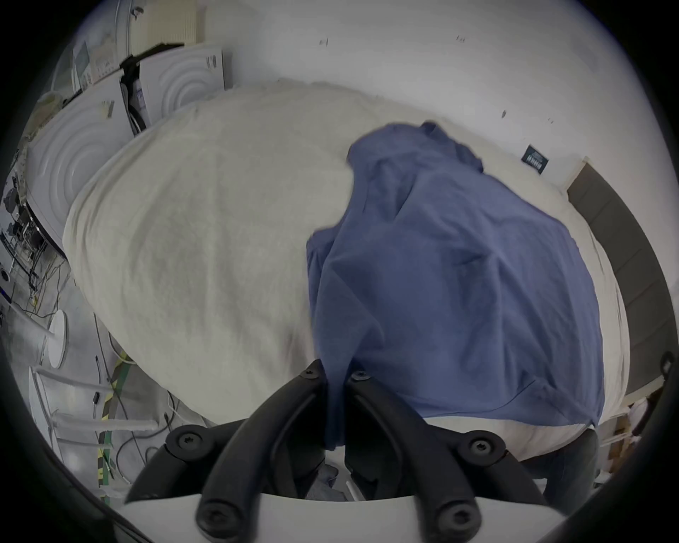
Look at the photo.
Of the point at (x=347, y=115) and the point at (x=305, y=135), is the latter farther from the camera?
no
Tell me which of the point at (x=254, y=109) and the point at (x=318, y=234) is more distant from the lens.
the point at (x=254, y=109)
The point at (x=432, y=277) or the point at (x=194, y=367): which one is nearer the camera?
the point at (x=194, y=367)
